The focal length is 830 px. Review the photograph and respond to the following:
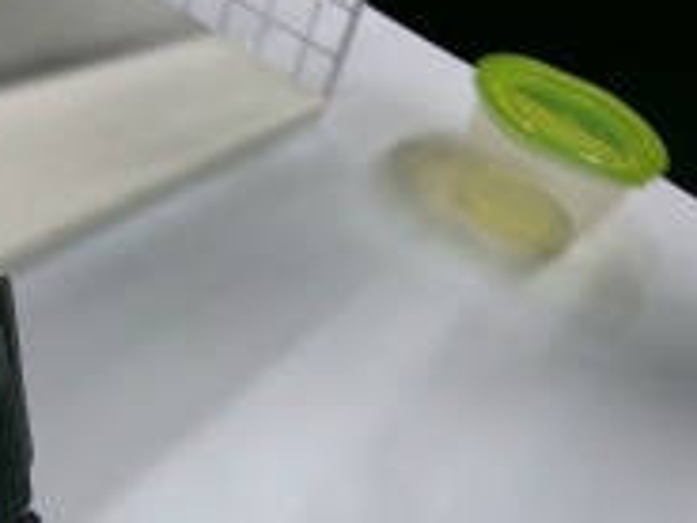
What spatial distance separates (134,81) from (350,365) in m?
0.173

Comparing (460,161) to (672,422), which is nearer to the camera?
(672,422)

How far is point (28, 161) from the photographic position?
0.311 metres

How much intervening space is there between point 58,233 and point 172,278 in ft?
0.144

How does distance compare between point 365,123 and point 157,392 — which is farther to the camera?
point 365,123

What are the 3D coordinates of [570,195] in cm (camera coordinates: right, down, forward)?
(10.5, -3.1, 38.9)

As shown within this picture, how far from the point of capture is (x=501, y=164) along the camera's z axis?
397 mm

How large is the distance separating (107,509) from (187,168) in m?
0.160

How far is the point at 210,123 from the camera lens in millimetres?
378

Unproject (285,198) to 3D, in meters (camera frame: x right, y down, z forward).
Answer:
(-0.028, -0.028, 0.376)

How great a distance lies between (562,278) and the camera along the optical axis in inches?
16.12

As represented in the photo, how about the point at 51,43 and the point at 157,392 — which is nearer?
the point at 157,392

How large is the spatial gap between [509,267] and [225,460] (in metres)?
0.196

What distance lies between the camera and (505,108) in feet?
1.275

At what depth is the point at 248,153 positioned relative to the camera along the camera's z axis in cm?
38.7

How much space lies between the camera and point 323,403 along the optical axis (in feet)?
0.945

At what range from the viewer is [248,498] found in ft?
0.809

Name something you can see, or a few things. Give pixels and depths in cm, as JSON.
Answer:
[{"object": "green lid", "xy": [554, 145], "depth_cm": 37.5}]
